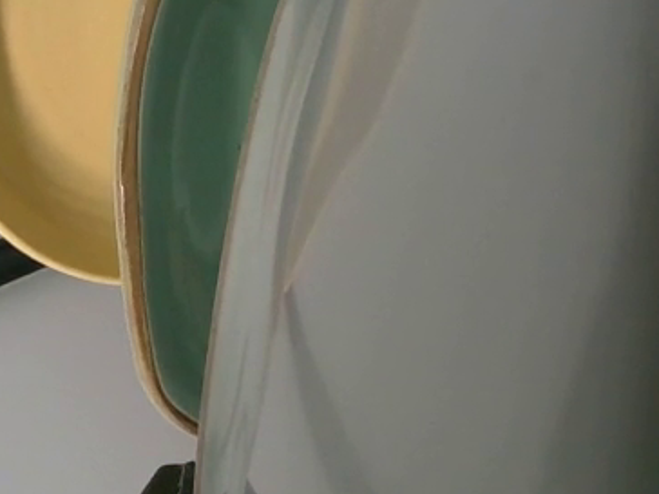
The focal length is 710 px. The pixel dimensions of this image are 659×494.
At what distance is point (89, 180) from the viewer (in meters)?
0.240

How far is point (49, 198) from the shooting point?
22.7 cm

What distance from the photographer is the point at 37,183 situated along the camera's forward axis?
0.727ft

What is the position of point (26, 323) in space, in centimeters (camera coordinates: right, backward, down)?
(-25.8, -58.1, 6.5)

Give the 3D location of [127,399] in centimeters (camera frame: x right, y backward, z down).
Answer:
(-15.8, -54.2, 11.9)

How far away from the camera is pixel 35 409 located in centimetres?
52.8

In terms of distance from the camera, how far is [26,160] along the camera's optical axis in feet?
0.711

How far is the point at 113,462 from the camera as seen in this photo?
50.6cm

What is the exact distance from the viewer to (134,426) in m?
0.527

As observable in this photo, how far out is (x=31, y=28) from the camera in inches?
7.96

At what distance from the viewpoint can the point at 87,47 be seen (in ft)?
0.720

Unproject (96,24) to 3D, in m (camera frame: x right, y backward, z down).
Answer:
(-0.074, -0.217, -0.070)
